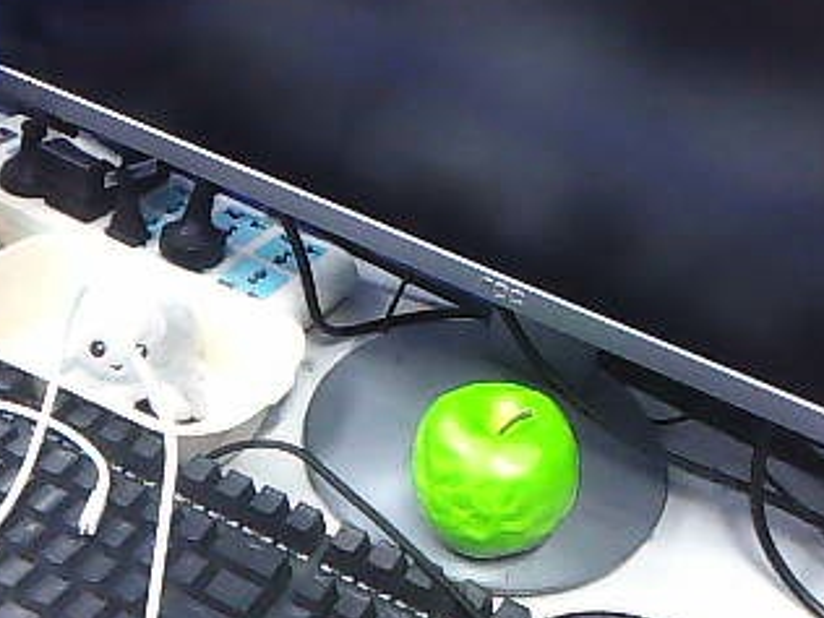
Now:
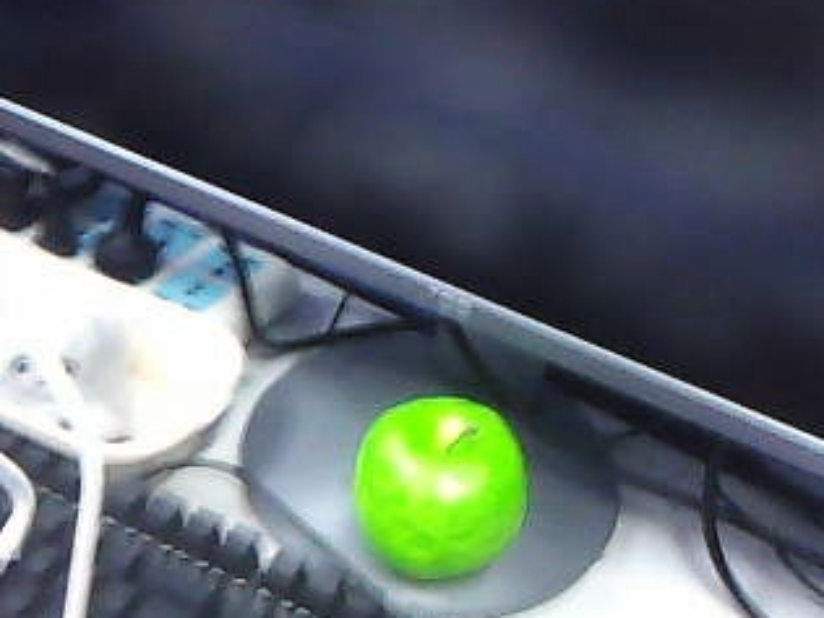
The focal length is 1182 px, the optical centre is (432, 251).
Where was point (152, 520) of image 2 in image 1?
[220, 498]
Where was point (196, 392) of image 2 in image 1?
[261, 375]
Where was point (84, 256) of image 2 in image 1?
[153, 246]
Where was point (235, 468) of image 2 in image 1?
[298, 448]
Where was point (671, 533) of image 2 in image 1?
[720, 514]
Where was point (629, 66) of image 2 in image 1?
[676, 65]
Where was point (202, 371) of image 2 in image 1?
[266, 355]
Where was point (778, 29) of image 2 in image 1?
[821, 29]
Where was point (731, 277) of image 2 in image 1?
[776, 268]
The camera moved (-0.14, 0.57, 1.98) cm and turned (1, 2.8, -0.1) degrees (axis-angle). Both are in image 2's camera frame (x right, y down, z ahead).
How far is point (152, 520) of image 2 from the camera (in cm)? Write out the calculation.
Match in image 1: (220, 498)
Lens distortion: small
Corrected for the turn = (220, 498) rotated by (-1, -2.8, 0.1) degrees = (158, 522)
Parallax in x = 158 - 152 = 6 px, too small to triangulate
Estimated depth ≈ 52.1 cm
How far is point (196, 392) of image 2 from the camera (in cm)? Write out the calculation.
Match in image 1: (261, 375)
Lens distortion: small
Corrected for the turn = (261, 375) rotated by (-1, -2.8, 0.1) degrees = (201, 397)
Parallax in x = 201 - 196 = 5 px, too small to triangulate
Estimated depth ≈ 61.6 cm
